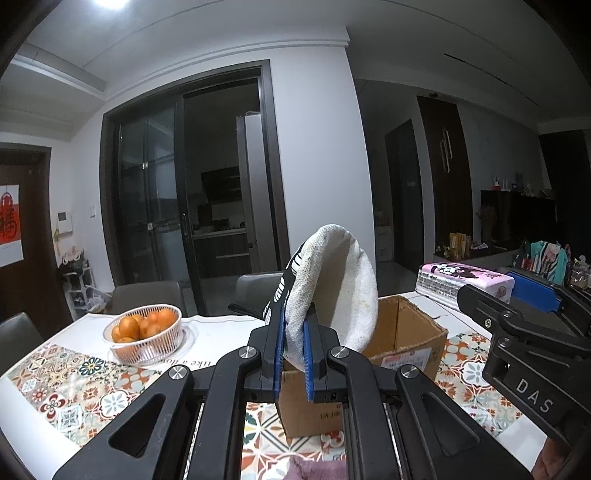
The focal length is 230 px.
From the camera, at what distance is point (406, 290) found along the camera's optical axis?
7.767ft

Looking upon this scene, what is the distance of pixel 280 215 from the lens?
57.18 inches

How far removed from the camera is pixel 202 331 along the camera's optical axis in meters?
0.600

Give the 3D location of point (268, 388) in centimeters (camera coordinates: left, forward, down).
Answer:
(0.8, 6.3, 4.4)

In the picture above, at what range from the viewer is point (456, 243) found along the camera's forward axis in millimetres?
1978

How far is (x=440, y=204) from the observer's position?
216.1cm

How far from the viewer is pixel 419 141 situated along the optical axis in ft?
7.248

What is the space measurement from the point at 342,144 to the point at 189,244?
1294mm

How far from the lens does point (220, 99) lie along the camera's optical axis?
1.803 m

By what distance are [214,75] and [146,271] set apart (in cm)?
165.2

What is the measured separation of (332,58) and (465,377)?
1918 mm

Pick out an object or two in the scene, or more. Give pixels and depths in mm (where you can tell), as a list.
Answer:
- white oven mitt (334, 284): 147 mm
- counter (44, 372)
- open cardboard box (402, 332): 357 mm

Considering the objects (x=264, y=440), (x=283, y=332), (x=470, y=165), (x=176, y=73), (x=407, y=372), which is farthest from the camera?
(x=470, y=165)

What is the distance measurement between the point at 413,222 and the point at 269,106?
7.953ft

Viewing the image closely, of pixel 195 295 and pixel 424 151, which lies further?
pixel 424 151

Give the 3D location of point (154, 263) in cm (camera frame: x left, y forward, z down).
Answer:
(112.9, 160.5, 9.9)

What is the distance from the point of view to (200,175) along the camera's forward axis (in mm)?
3359

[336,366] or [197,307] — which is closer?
[336,366]
